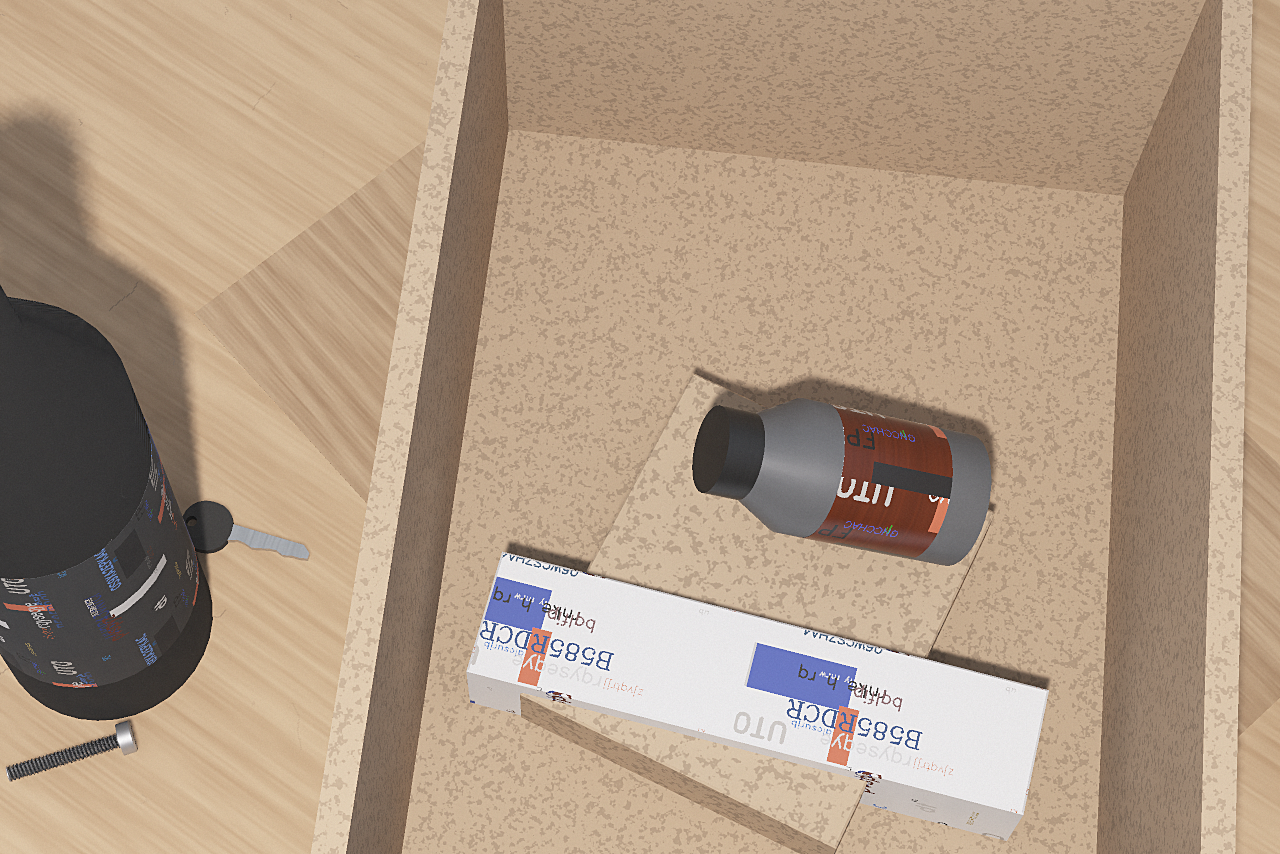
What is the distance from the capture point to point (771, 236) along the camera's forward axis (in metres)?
0.997

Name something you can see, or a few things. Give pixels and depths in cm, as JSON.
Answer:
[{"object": "box", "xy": [763, 691], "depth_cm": 88.7}, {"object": "bolt", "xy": [77, 753], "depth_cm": 90.7}]

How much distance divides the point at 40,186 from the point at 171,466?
13.0 centimetres

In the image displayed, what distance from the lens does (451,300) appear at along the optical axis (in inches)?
33.84

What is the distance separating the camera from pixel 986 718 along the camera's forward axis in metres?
0.885

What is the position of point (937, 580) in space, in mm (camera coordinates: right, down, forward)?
(105, 54, 914)

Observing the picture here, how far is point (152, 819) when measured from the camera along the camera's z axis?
0.906 m

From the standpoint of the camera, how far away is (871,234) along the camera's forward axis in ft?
3.277

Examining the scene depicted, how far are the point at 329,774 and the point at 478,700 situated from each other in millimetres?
180

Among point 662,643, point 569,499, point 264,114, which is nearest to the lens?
point 662,643

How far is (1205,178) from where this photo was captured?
33.19 inches

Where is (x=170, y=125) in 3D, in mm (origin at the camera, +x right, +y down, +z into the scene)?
(-183, -118, 1013)

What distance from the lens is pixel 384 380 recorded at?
0.973 metres

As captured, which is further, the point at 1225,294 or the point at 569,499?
the point at 569,499

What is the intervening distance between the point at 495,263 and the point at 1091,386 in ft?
0.755

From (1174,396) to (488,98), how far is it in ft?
0.849

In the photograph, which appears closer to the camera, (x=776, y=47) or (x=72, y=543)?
(x=72, y=543)

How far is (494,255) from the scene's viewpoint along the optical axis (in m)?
0.991
